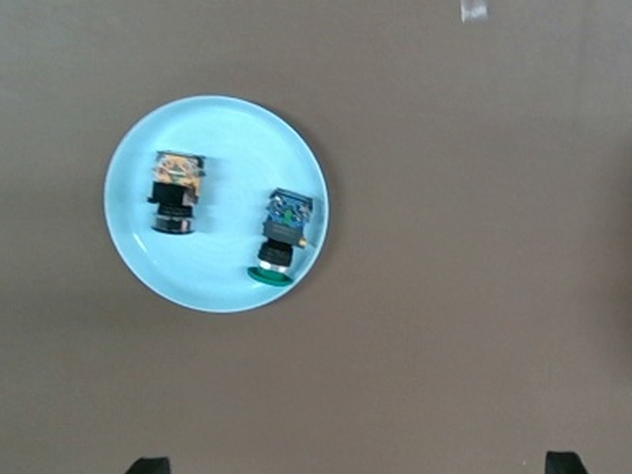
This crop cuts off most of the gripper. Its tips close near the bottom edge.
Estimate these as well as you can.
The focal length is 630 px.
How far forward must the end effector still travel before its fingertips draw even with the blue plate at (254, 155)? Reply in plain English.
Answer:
Ignoring sideways offset, the blue plate at (254, 155) is ahead of the fingertips along the gripper's pointing direction by 379 mm.
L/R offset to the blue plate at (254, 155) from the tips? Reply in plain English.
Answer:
Lining my fingers up with the blue plate at (254, 155) takes a sideways move of 115 mm left.
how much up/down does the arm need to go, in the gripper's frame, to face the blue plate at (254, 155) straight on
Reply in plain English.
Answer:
The up/down move of the end effector in its own frame that lines it up with the blue plate at (254, 155) is 91 mm up.
